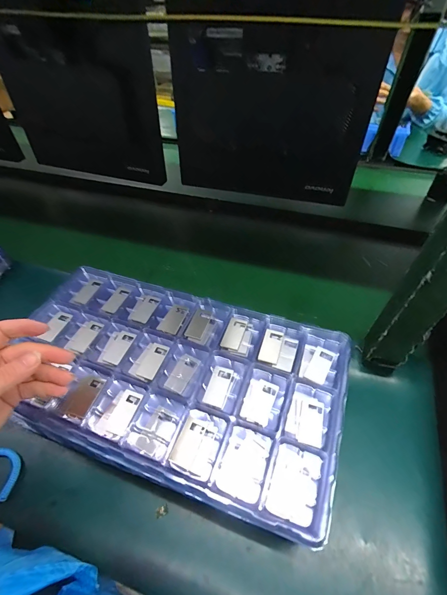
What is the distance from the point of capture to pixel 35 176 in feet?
2.837

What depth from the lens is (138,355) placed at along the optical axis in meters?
0.352

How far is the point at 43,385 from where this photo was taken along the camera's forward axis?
0.291m

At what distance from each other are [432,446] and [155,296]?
40.2 centimetres

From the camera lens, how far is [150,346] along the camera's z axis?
1.174ft

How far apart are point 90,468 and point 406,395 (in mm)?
422

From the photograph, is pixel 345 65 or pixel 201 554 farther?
pixel 345 65

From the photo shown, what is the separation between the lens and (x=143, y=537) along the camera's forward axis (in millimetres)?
325

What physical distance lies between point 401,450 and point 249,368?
23.4cm

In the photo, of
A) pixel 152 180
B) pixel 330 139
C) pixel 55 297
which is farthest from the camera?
pixel 152 180

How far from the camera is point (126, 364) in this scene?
1.126 ft

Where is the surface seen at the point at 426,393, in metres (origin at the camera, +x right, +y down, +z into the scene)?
(0.276, 0.131, 0.408)

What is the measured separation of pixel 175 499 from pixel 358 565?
20.2 cm

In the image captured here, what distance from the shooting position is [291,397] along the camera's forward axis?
31.5cm

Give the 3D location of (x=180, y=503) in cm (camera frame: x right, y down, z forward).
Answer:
(-5.0, 23.8, 34.4)

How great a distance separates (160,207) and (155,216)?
0.035 meters

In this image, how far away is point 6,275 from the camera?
0.568 meters

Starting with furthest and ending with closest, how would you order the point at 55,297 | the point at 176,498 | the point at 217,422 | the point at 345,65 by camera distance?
1. the point at 345,65
2. the point at 55,297
3. the point at 176,498
4. the point at 217,422

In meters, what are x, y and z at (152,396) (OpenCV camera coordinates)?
(-0.075, 0.105, 0.316)

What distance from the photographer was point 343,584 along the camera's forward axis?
30.0 cm

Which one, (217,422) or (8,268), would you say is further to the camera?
(8,268)

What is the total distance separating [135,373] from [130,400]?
0.101 ft

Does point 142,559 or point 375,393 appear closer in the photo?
point 142,559
